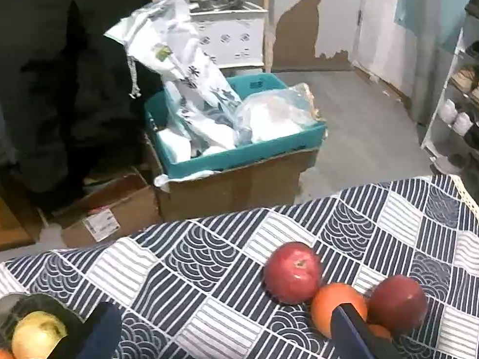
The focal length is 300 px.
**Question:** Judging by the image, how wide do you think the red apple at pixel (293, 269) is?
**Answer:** Something like 6.4 cm.

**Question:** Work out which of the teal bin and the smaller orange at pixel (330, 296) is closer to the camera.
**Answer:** The smaller orange sits closer.

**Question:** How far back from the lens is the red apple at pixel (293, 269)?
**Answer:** The camera is 31.2 cm from the red apple at pixel (293, 269).

